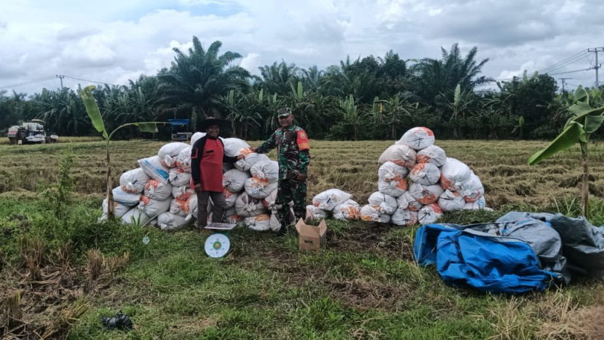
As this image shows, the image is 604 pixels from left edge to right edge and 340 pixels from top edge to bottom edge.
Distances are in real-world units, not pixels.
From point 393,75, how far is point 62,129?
26.5 metres

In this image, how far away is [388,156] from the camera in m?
5.82

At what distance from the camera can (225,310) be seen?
3298mm

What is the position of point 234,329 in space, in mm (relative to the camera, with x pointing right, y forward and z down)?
(-461, 3005, 1090)

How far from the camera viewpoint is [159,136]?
97.7 feet

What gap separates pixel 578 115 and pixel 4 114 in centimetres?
4302

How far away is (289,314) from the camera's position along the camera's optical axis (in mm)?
3250

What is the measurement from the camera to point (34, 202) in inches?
296

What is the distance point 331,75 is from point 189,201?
1119 inches

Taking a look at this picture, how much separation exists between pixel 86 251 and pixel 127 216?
4.28 feet

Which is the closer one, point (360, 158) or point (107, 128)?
point (360, 158)

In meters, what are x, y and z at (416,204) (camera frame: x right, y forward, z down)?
(1.50, 5.75, 0.45)

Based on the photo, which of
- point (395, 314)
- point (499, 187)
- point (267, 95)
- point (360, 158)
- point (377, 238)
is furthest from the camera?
point (267, 95)

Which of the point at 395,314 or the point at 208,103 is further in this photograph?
the point at 208,103

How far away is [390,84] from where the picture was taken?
3094cm

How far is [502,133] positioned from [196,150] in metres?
23.7

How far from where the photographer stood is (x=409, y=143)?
5.71 metres

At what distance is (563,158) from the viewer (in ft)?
38.5

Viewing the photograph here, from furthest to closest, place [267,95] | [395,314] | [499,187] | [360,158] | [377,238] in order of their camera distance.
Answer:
[267,95], [360,158], [499,187], [377,238], [395,314]

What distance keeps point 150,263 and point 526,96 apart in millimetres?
25514

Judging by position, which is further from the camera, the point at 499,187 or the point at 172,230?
the point at 499,187

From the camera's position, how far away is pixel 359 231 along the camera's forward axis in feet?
18.4

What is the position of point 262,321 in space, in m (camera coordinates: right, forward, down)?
(-0.29, 3.16, 1.09)
